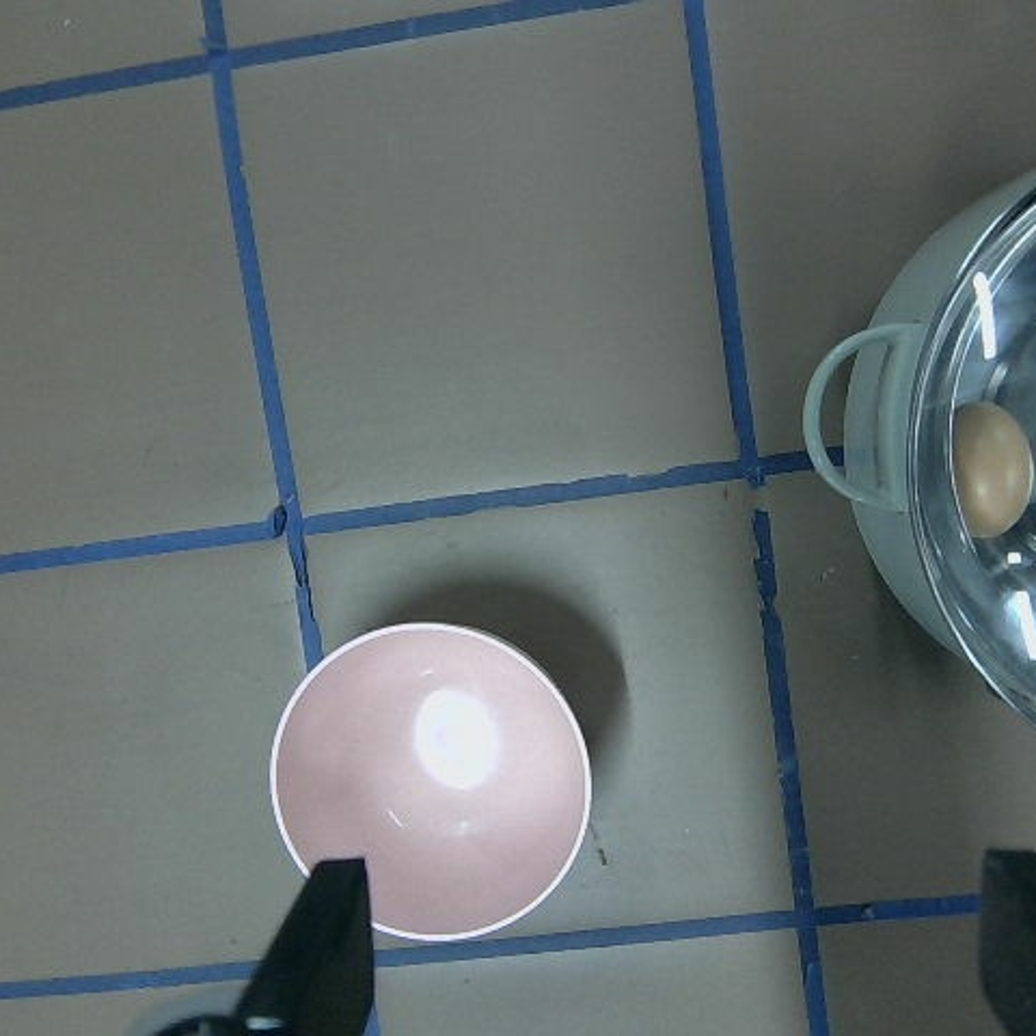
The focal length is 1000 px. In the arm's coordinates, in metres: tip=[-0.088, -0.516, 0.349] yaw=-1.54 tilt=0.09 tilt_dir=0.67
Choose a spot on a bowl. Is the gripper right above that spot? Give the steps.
Bowl: at (428, 760)
Going straight down, the gripper lands at: (659, 605)
Offset right in the picture ≈ -0.121 m
Offset up in the picture ≈ -0.079 m
Picture right, in the arm's axes = (cos(yaw), sin(yaw)) = (cos(-1.54), sin(-1.54)) = (0.031, -1.000)
Picture up, in the arm's axes = (-sin(yaw), cos(yaw)) = (1.000, 0.031)
Move = offset right × picture right + offset up × picture up = -0.121 × (0.031, -1.000) + (-0.079) × (1.000, 0.031) = (-0.083, 0.119) m
Goal = tip + move = (-0.088, -0.516) + (-0.083, 0.119) = (-0.171, -0.397) m
Distance to move = √((-0.083)² + 0.119²) = 0.145 m
Lined up (within 0.02 m)? 0.145 ≥ 0.02, so no
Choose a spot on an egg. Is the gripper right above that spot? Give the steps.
Egg: at (996, 469)
Going straight down, the gripper lands at: (659, 605)
Offset right in the picture ≈ 0.142 m
Offset up in the picture ≈ 0.066 m
Picture right, in the arm's axes = (cos(yaw), sin(yaw)) = (cos(-1.54), sin(-1.54)) = (0.031, -1.000)
Picture up, in the arm's axes = (-sin(yaw), cos(yaw)) = (1.000, 0.031)
Move = offset right × picture right + offset up × picture up = 0.142 × (0.031, -1.000) + 0.066 × (1.000, 0.031) = (0.070, -0.140) m
Goal = tip + move = (-0.088, -0.516) + (0.070, -0.140) = (-0.018, -0.656) m
Distance to move = √(0.070² + (-0.140)²) = 0.157 m
Lined up (within 0.02 m)? 0.157 ≥ 0.02, so no
